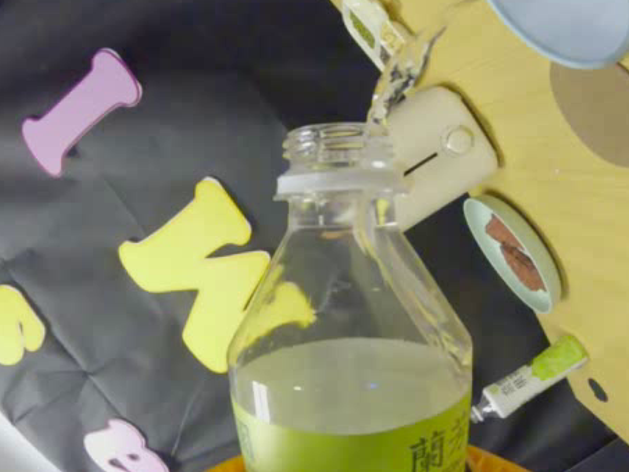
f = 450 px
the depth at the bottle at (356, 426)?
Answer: The camera is 88 millimetres from the bottle at (356, 426).
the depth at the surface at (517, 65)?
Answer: The camera is 370 millimetres from the surface at (517, 65).
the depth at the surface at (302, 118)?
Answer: The camera is 757 millimetres from the surface at (302, 118).
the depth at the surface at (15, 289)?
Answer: The camera is 906 millimetres from the surface at (15, 289).
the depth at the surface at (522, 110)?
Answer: The camera is 413 millimetres from the surface at (522, 110).
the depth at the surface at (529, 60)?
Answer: The camera is 347 millimetres from the surface at (529, 60).
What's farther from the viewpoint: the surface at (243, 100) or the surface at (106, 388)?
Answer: The surface at (106, 388) is deeper.
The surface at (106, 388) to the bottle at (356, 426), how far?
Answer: It comes to 1088 millimetres.
